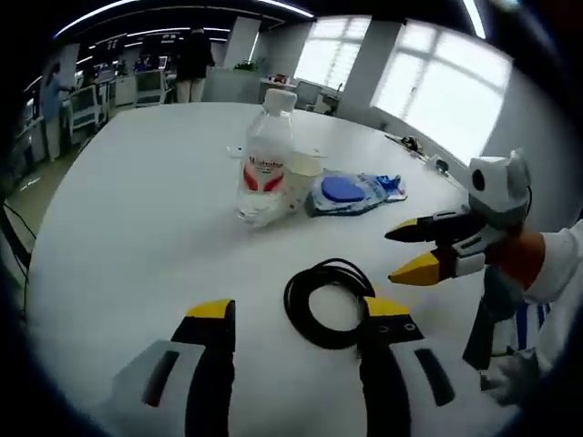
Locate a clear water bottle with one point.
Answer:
(265, 163)

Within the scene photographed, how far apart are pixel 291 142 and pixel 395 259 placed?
25.0 centimetres

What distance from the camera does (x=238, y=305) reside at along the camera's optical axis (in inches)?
6.86

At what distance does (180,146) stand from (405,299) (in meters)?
0.536

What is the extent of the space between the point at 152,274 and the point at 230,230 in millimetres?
119

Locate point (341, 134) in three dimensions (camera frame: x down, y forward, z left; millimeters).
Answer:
(-376, 804, -200)

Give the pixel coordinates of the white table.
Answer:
(127, 209)

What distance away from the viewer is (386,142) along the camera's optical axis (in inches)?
43.19

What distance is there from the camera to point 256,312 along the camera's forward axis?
0.572 ft

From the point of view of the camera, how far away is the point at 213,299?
6.71 inches

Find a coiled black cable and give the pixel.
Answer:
[329,301]

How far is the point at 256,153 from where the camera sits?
0.184m

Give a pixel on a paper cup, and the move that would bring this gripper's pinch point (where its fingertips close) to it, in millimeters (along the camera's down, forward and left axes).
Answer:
(303,174), offset (-108, 132, -11)

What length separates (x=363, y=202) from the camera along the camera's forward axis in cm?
37.8

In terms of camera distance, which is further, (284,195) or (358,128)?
(358,128)

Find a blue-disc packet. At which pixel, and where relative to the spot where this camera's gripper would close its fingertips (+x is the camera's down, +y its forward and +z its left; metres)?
(351, 191), offset (-0.103, 0.264, -0.115)

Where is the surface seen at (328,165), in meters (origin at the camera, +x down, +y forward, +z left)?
(-0.135, 0.488, -0.082)

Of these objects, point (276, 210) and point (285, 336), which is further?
point (276, 210)

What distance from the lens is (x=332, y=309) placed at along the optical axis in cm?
19.7

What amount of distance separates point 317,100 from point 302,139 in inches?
106.99

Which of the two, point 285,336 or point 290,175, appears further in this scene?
point 290,175

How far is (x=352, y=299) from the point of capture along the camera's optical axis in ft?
0.701
